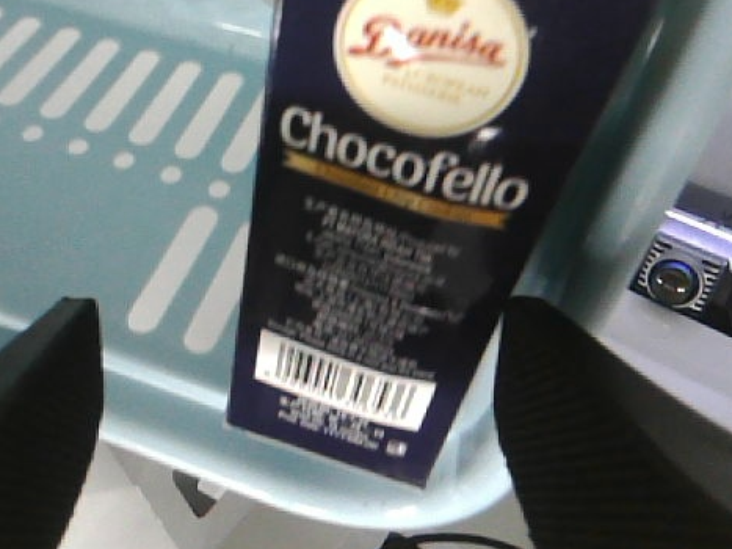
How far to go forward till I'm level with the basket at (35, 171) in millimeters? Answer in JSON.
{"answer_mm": 142}
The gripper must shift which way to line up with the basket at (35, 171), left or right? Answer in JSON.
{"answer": "left"}
